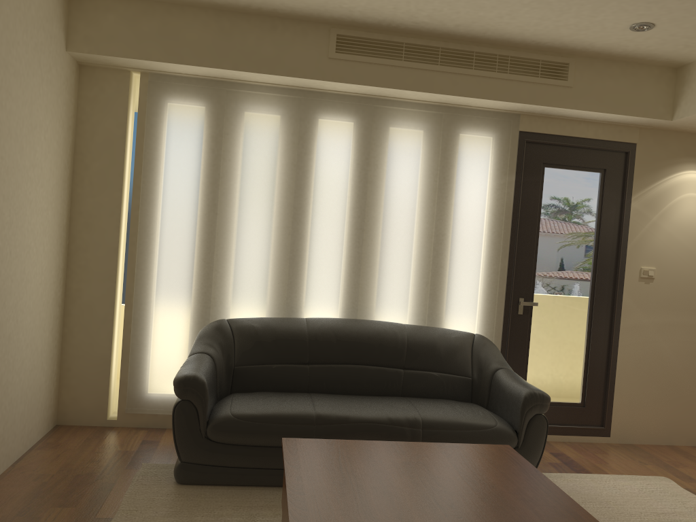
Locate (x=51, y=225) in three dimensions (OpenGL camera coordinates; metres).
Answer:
(-1.95, 0.24, -3.98)

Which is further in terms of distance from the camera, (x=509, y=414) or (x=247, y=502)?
(x=509, y=414)

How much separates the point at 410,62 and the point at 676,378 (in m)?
3.39

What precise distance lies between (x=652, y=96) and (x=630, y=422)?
2.61 m

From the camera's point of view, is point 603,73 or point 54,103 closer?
point 54,103

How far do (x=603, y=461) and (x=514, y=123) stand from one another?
105 inches

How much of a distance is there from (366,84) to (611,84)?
1871 mm

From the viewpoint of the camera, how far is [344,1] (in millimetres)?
3825

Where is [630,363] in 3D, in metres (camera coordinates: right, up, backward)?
(2.33, -0.84, -4.96)

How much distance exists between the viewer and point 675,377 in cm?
503

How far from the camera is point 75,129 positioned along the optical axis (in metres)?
4.31

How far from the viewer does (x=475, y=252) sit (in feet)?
15.5

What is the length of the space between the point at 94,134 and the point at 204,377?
2037mm

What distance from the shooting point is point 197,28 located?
4111 mm

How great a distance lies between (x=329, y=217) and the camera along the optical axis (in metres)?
4.56

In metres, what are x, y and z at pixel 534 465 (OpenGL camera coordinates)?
(1.17, -1.28, -3.77)

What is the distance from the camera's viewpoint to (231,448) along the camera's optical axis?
3507mm

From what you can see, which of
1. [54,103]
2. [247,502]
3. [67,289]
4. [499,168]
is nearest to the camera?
[247,502]

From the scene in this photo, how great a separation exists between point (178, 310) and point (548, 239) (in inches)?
116

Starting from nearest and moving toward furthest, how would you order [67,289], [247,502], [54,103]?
[247,502], [54,103], [67,289]

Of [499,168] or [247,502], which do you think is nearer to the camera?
[247,502]

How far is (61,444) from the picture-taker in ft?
13.1

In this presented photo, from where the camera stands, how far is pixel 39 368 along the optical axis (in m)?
3.95
